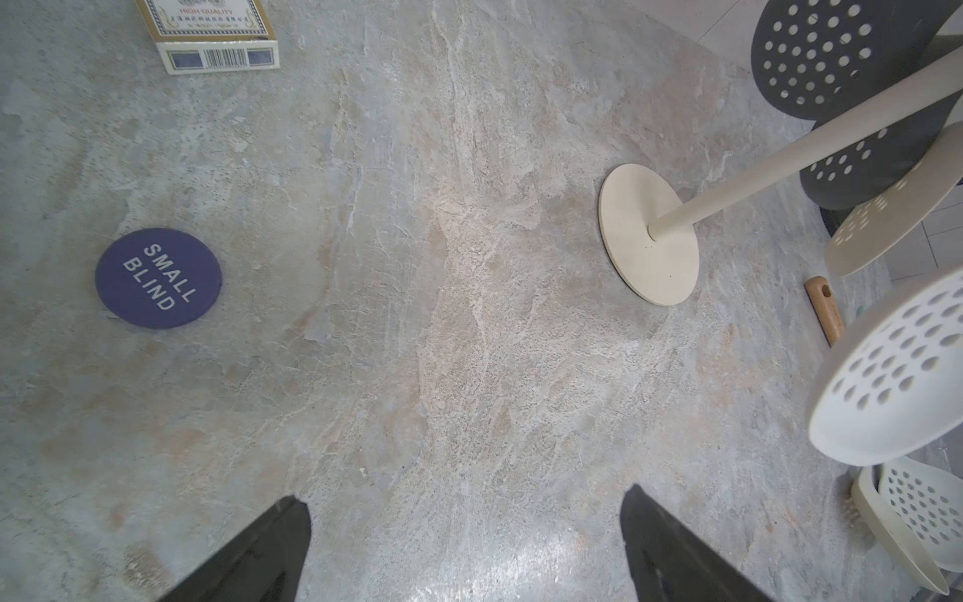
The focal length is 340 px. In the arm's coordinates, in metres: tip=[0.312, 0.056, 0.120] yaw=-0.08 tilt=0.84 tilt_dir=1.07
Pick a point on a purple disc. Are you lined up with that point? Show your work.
Purple disc: pixel (158, 270)
Where the gripper would land if lowered straight down: (388, 463)
Gap right in the picture: about -0.117 m
Gap up in the picture: about 0.089 m
Picture right, in the arm's axes = (cos(yaw), sin(yaw)) = (cos(-0.08), sin(-0.08)) = (0.997, -0.080)
Picture up, in the arm's axes = (-sin(yaw), cos(yaw)) = (0.080, 0.997)
Move = gap right * picture right + gap up * picture up = -0.117 * (0.997, -0.080) + 0.089 * (0.080, 0.997) = (-0.110, 0.098) m
New position = tip + move = (0.312, 0.056) + (-0.110, 0.098) = (0.202, 0.154) m
Length of the move = sqrt((-0.110)^2 + 0.098^2) = 0.147 m
Lined up (within 0.02 m)? 0.147 >= 0.02, so no
